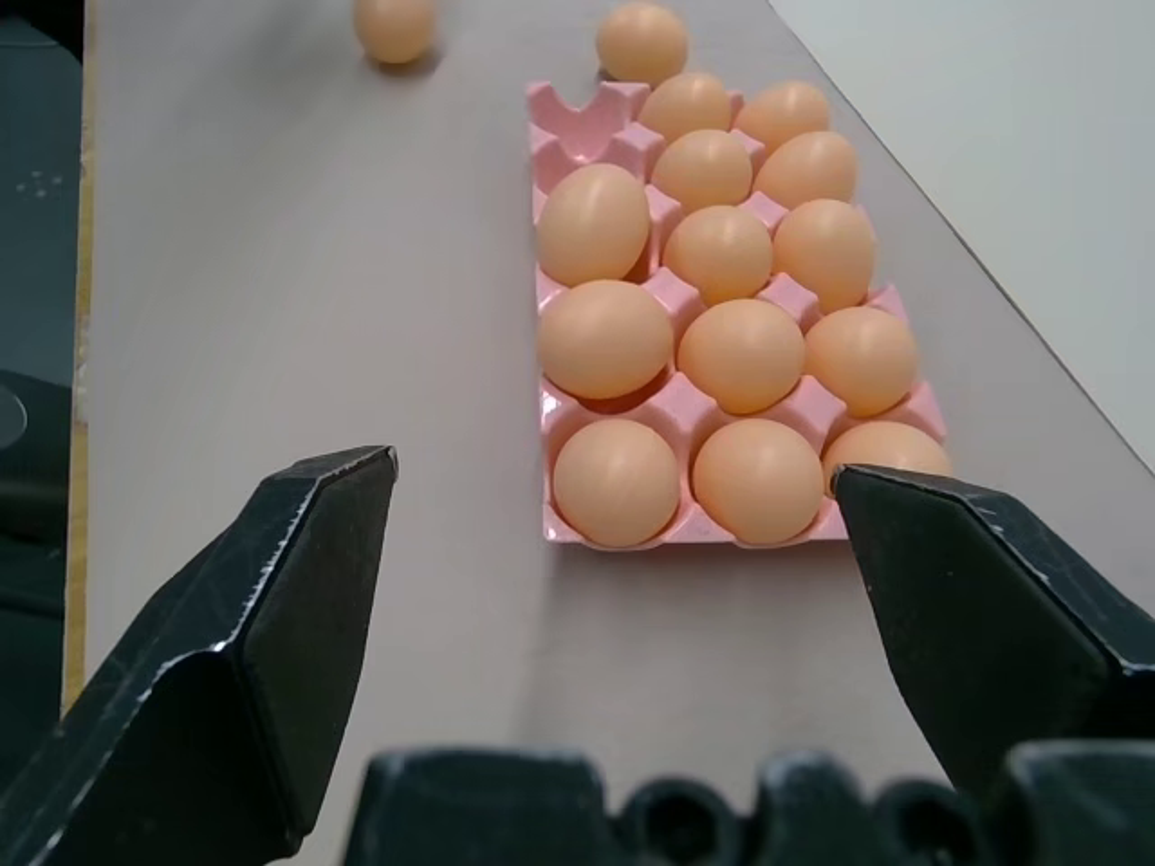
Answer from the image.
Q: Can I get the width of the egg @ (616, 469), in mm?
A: 38 mm.
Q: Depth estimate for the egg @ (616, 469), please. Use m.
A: 0.210 m.
